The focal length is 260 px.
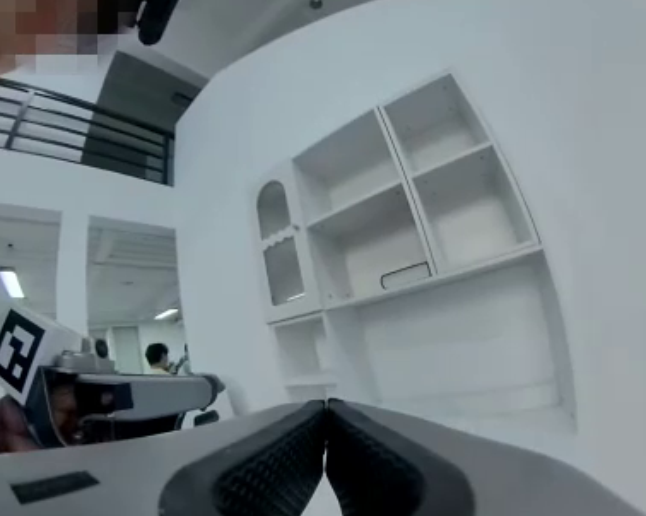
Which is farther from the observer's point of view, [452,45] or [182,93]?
[182,93]

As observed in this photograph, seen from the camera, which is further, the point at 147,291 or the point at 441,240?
the point at 147,291

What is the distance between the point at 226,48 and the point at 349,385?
4526 mm

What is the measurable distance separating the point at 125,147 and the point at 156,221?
1089 mm

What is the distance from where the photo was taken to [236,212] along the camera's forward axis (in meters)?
1.80

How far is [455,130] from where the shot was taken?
91.5cm

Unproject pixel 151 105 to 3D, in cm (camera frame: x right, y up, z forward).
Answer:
(-266.7, 240.6, 332.3)

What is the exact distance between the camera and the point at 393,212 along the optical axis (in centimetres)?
99.2

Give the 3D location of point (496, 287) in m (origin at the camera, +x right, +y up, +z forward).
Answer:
(0.603, -0.099, 0.795)

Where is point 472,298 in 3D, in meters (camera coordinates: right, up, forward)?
(0.534, -0.140, 0.839)

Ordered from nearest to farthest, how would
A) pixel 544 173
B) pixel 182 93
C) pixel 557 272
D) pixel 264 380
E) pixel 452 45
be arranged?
1. pixel 557 272
2. pixel 544 173
3. pixel 452 45
4. pixel 264 380
5. pixel 182 93

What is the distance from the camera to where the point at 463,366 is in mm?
822

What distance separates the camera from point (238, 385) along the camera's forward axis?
5.593ft

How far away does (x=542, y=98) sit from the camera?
0.71 metres

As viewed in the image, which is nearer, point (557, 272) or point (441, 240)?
point (557, 272)

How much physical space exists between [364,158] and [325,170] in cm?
18.2

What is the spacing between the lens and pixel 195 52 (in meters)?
2.99

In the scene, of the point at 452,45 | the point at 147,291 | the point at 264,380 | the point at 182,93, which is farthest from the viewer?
the point at 182,93

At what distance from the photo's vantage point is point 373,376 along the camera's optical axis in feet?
3.33

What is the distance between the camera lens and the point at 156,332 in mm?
4708

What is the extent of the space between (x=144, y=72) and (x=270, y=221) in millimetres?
4060

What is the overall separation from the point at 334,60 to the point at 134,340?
236.99 inches

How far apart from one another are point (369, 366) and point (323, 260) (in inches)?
19.15
